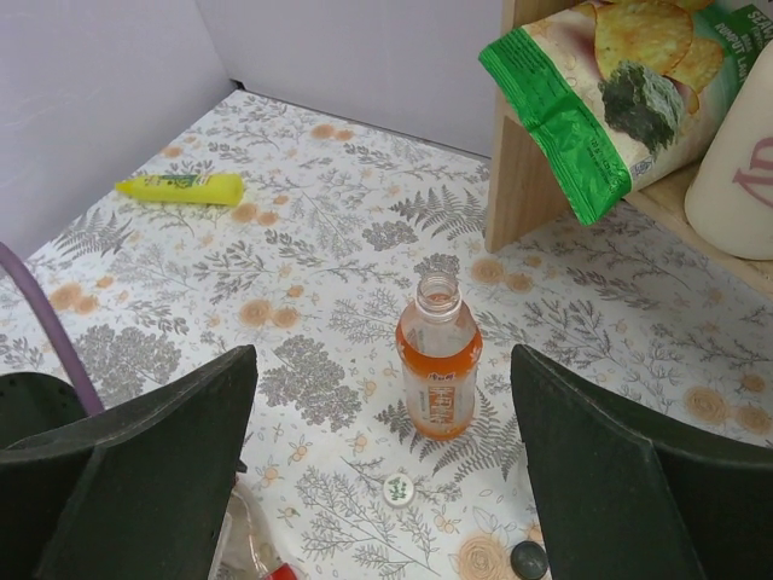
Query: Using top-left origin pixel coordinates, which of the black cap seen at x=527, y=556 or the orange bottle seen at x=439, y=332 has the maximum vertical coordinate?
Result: The black cap
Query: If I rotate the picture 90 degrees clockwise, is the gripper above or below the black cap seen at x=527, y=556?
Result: Above
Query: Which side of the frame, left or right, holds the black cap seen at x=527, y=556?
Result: Right
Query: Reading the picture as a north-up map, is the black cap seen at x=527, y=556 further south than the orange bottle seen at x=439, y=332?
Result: Yes
